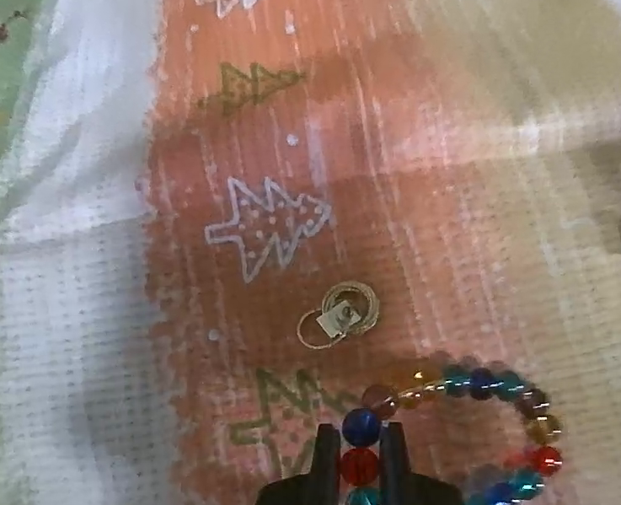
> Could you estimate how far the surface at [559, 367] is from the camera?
5.6 inches
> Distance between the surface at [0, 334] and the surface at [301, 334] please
4.4 inches
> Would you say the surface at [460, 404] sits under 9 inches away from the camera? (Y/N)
Y
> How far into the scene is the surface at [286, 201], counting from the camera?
6.9 inches
